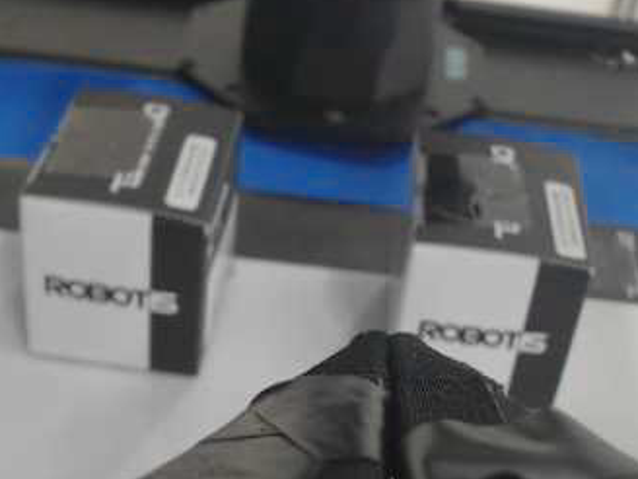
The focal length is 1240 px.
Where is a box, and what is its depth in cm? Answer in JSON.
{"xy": [127, 201], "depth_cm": 31.9}
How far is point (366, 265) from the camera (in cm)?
57.2
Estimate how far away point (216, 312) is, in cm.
36.9
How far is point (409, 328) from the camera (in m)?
0.344
